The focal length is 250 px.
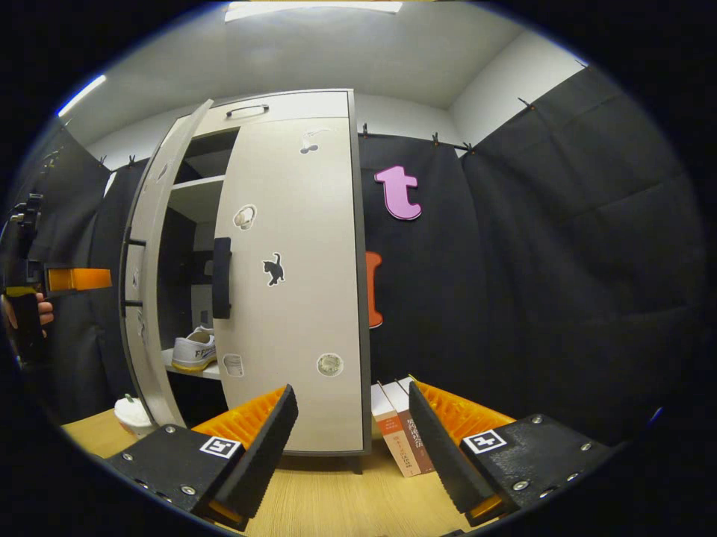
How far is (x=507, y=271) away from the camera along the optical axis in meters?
0.787

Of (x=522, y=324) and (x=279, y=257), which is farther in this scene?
(x=522, y=324)

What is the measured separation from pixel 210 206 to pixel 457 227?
892mm

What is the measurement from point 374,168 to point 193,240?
768 mm

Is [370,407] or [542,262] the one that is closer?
[370,407]

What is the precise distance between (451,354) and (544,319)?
0.386 metres

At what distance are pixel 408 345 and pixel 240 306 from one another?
0.652 m

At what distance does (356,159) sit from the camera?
0.416 meters

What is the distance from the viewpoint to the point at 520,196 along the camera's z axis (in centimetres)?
71.1

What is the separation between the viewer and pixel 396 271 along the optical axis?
872 mm

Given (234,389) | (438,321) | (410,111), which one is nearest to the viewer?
(234,389)

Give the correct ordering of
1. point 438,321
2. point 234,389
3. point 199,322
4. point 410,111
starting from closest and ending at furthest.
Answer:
point 234,389 < point 199,322 < point 438,321 < point 410,111

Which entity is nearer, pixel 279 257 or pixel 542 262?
pixel 279 257

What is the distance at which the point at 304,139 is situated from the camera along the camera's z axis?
0.413 metres

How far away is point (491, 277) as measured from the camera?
0.858 meters

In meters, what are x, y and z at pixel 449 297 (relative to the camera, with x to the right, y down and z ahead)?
(0.346, 0.125, 0.853)

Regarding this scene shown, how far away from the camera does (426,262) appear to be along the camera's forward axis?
0.882m

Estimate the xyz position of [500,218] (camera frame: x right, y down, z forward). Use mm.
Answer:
(576, -233, 821)

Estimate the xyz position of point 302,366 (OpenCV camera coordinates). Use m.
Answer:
(-0.091, 0.182, 0.351)

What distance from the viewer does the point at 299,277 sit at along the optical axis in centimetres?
37.0

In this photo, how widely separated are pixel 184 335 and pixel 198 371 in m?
0.285

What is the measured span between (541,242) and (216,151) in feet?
3.451

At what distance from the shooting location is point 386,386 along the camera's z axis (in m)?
0.478
